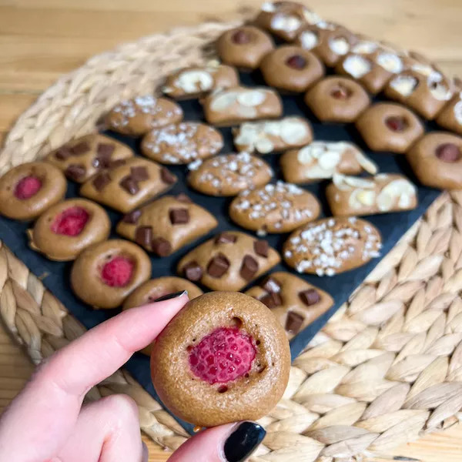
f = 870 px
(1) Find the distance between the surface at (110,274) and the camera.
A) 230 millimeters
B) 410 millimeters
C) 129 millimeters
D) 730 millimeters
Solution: B
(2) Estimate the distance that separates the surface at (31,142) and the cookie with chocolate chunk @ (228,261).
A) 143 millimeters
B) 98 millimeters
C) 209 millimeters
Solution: A
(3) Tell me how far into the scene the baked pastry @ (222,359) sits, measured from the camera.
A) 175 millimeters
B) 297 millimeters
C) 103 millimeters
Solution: B
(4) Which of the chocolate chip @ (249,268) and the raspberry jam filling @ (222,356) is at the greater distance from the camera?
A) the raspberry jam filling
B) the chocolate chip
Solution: B
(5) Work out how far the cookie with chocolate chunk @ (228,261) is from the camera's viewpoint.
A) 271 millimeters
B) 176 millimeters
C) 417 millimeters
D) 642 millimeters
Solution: C
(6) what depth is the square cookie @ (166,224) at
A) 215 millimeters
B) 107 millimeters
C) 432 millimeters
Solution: C
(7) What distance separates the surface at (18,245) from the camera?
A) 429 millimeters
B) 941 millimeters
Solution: A
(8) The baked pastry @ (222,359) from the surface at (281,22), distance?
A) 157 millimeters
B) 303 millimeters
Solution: B
